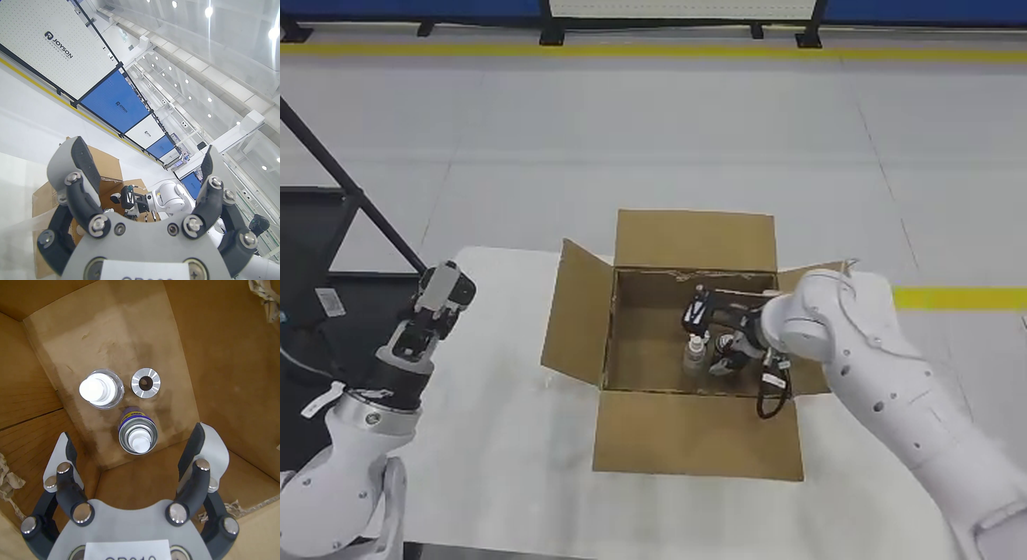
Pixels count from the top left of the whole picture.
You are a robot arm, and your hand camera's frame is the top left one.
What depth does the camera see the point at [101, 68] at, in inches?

approximately 83 inches

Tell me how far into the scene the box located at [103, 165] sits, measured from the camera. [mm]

approximately 560 millimeters

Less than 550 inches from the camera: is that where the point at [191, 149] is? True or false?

true

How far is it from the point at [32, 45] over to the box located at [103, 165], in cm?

approximately 206 centimeters

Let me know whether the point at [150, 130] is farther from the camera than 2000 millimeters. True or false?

true

